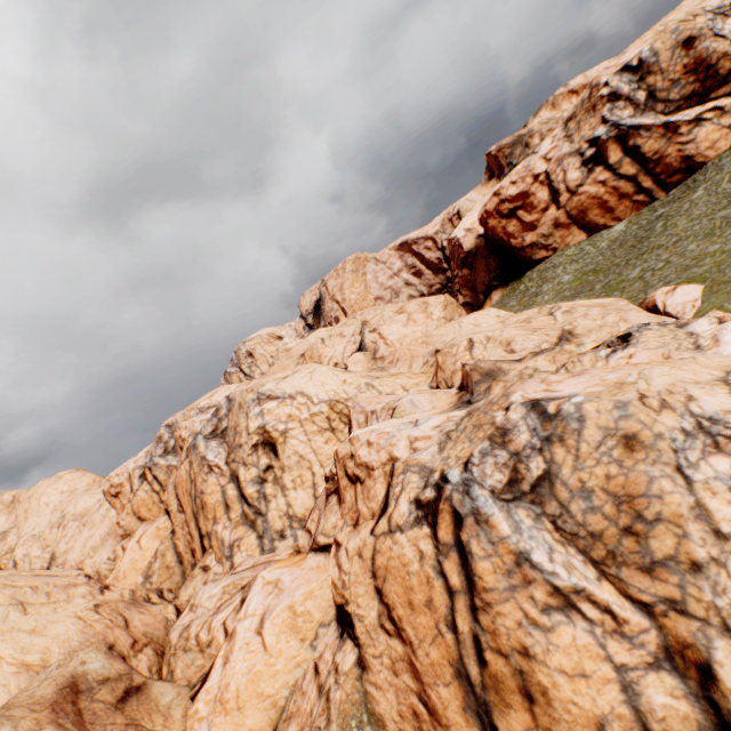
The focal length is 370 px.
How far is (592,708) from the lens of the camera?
21.7 ft

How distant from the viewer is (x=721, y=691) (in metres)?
5.88

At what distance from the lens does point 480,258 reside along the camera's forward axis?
2108 inches

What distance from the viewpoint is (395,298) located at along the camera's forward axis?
3120 inches

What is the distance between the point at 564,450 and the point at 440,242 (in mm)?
65730

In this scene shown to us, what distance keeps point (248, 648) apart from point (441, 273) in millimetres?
65832

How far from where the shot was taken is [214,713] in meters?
13.2

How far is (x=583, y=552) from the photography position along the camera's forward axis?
7883 millimetres

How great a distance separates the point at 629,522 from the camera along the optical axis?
7297 mm

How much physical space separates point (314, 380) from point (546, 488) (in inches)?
901

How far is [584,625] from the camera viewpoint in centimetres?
695

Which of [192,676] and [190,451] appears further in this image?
[190,451]

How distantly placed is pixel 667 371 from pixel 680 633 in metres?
5.73

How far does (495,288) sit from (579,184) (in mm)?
15637

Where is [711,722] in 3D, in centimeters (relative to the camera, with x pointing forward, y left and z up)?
(592, -560, -578)

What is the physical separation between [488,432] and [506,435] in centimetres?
50

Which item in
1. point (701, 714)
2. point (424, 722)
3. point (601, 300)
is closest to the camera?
point (701, 714)

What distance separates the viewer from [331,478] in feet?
60.0

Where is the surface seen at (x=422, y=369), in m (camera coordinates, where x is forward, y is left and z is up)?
(31.30, -4.84, -0.34)

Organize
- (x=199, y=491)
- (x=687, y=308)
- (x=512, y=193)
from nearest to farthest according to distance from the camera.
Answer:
(x=687, y=308) → (x=199, y=491) → (x=512, y=193)

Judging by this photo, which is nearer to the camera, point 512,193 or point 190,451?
point 190,451

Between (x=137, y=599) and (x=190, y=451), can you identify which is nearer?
(x=137, y=599)

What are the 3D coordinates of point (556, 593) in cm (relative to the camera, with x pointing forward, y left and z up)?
(727, -381, -453)
